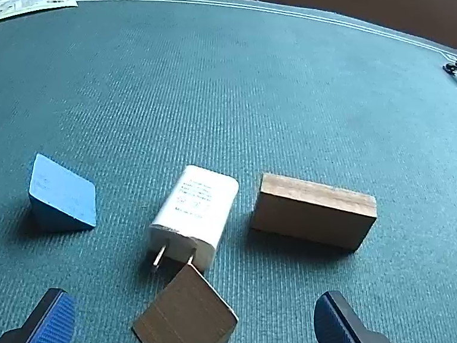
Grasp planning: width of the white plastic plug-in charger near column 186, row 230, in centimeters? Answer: Looks like 3 centimeters.
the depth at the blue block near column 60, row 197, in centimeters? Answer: Somewhere near 17 centimeters.
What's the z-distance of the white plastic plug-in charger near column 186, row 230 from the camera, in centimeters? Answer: The white plastic plug-in charger near column 186, row 230 sits about 15 centimeters away.
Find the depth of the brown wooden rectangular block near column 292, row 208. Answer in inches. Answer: The camera is 7 inches from the brown wooden rectangular block near column 292, row 208.
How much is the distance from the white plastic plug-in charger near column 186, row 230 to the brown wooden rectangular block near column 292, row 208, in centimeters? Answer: They're about 5 centimeters apart.
